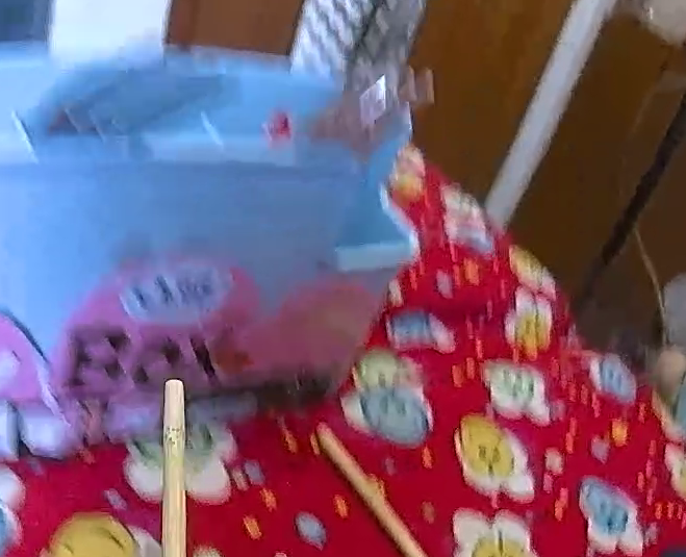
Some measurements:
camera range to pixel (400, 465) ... 23 centimeters.
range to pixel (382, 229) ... 24 centimeters.
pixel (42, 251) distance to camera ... 14 centimeters.
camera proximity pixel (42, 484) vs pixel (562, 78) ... Pixel (42, 484).
